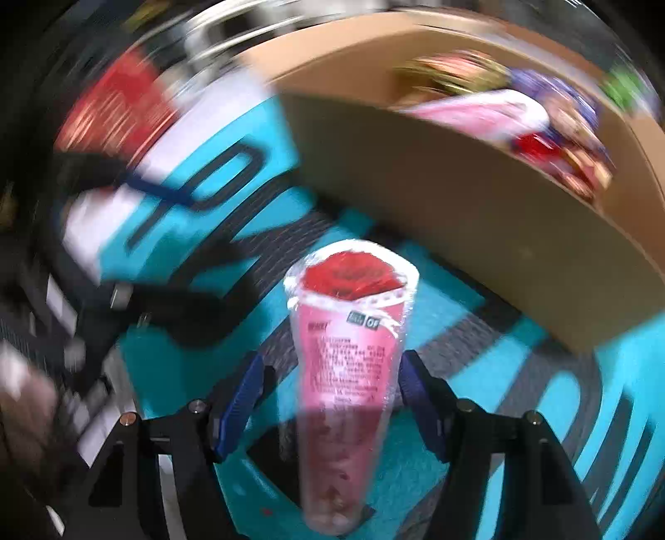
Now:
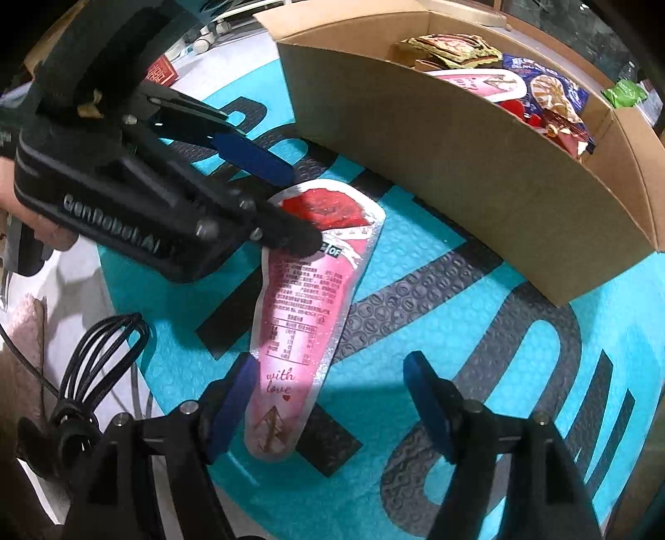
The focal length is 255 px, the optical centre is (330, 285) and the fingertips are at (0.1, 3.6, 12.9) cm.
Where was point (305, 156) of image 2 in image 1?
[313, 207]
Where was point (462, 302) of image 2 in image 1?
[482, 369]
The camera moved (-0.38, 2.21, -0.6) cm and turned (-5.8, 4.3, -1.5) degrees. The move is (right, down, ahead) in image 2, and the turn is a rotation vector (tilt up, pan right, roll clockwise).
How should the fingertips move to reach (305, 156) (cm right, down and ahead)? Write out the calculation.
Same point in image 1: (313, 207)
Lens distortion: too large to triangulate
Depth by eye ~ 16.6 cm
Right of the camera ~ -1.8 cm
Down from the camera ~ -9.3 cm
Offset = (right, down, depth) - fingertips = (-1.8, -9.3, 16.6) - (0.1, 3.6, 12.9) = (-1.9, -12.9, 3.7) cm
Between the fingers? no
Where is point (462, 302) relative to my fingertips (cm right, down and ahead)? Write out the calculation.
Same point in image 1: (482, 369)
Lens distortion: too large to triangulate
Depth by eye ~ 12.2 cm
Right of the camera ~ 7.0 cm
Down from the camera ~ 0.9 cm
Offset = (right, down, depth) - fingertips = (7.0, 0.9, 12.2) - (0.1, 3.6, 12.9) = (6.9, -2.7, -0.7) cm
Between the fingers? no
